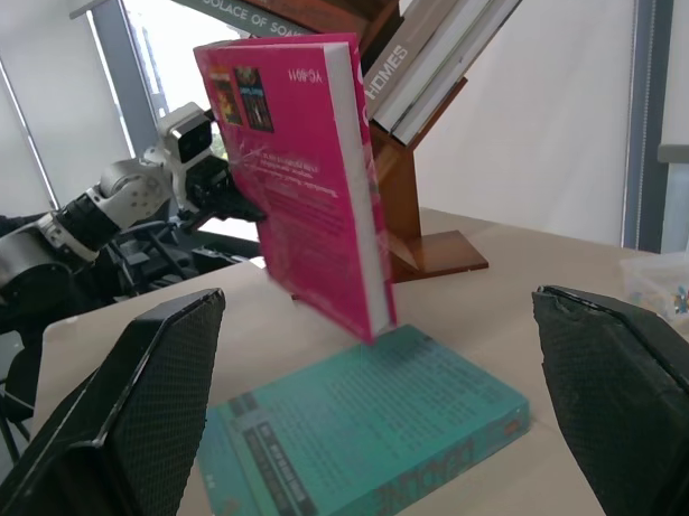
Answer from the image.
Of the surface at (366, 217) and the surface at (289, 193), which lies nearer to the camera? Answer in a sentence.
Of the surface at (366, 217) and the surface at (289, 193), the camera is closer to the surface at (366, 217).
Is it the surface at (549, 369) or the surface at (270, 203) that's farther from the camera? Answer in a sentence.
Comparing the surface at (549, 369) with the surface at (270, 203), the object at greater depth is the surface at (270, 203).
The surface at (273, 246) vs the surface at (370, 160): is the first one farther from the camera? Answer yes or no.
yes
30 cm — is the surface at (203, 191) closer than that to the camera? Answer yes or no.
no
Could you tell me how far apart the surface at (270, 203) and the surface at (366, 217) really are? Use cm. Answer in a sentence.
The distance from the surface at (270, 203) to the surface at (366, 217) is 12.8 cm.
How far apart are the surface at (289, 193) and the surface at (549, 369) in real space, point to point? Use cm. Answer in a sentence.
The actual distance between the surface at (289, 193) and the surface at (549, 369) is close to 30.9 cm.
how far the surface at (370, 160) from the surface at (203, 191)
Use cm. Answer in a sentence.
From the surface at (370, 160) to the surface at (203, 191) it is 21.4 cm.
